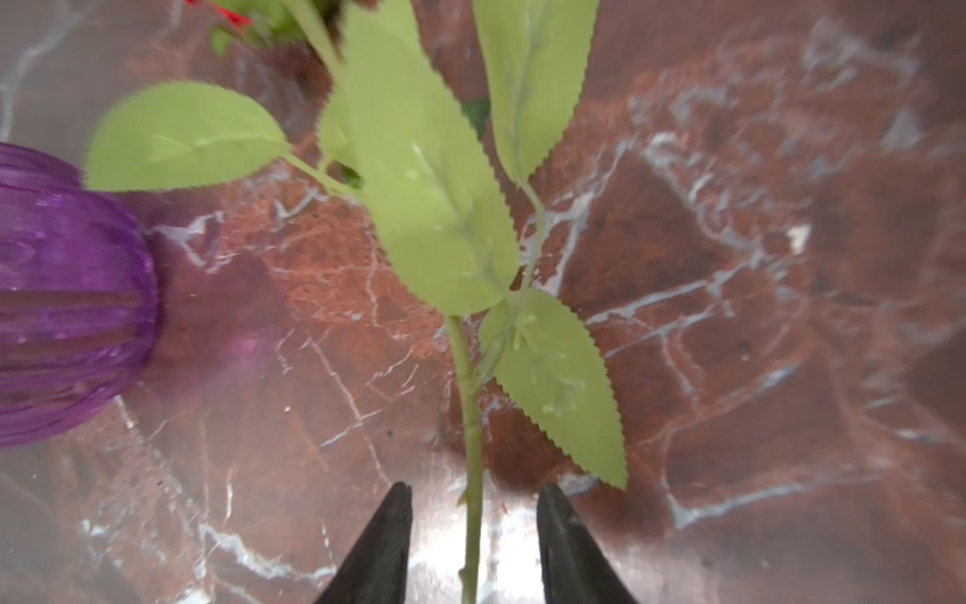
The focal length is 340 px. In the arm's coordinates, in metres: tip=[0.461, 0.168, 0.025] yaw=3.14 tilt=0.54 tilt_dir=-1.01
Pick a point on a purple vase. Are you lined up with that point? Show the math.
Purple vase: pixel (78, 284)
Spot straight below the gripper: (480, 472)
Offset right in the image ≈ -0.136 m
Offset up in the image ≈ 0.057 m
Image right, in the arm's axes = (cos(yaw), sin(yaw)) = (cos(3.14), sin(3.14)) = (-1.000, 0.002)
Image up, in the arm's axes = (-sin(yaw), cos(yaw)) = (-0.002, -1.000)
Move = offset right × image right + offset up × image up = -0.136 × (-1.000, 0.002) + 0.057 × (-0.002, -1.000) = (0.136, -0.057) m
Goal = tip + move = (0.461, 0.168) + (0.136, -0.057) = (0.597, 0.111) m
Distance to move = √(0.136² + (-0.057)²) = 0.147 m
Lined up (within 0.02 m)? 0.147 ≥ 0.02, so no
